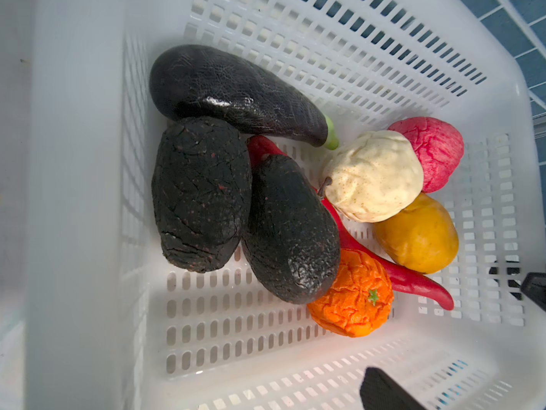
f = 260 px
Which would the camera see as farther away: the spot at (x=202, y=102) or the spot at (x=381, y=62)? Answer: the spot at (x=381, y=62)
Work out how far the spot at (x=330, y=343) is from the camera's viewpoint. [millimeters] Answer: 227 millimetres
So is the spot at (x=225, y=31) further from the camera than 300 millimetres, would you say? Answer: nope
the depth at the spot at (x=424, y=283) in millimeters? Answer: 236 millimetres
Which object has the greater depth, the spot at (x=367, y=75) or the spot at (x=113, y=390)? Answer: the spot at (x=367, y=75)
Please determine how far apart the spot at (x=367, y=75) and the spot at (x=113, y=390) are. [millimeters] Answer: 240 millimetres
